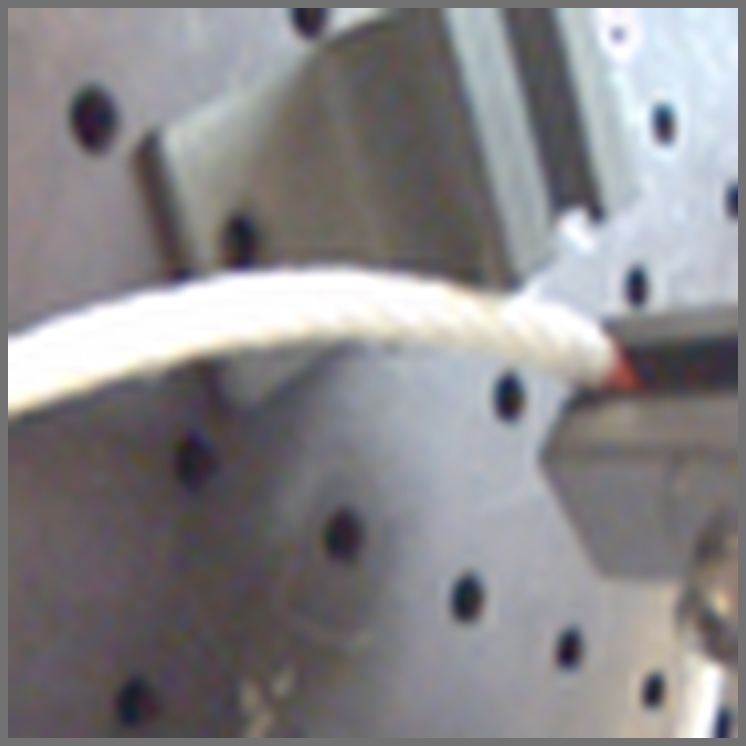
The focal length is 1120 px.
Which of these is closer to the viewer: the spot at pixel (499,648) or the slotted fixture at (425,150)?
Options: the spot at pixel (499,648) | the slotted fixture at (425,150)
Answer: the slotted fixture at (425,150)
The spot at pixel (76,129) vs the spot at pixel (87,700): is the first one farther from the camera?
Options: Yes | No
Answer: Yes
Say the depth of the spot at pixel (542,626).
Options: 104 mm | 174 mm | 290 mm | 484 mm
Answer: 174 mm
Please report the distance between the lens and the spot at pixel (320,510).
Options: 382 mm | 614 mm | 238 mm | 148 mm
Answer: 148 mm
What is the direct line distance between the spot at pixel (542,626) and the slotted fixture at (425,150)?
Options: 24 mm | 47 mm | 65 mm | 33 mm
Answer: 65 mm
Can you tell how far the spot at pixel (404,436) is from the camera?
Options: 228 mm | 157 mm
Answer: 157 mm
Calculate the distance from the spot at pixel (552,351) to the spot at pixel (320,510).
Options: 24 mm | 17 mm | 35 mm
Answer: 35 mm
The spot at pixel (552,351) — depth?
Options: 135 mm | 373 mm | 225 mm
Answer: 135 mm
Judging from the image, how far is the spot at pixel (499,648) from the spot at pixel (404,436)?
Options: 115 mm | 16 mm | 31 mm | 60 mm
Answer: 31 mm
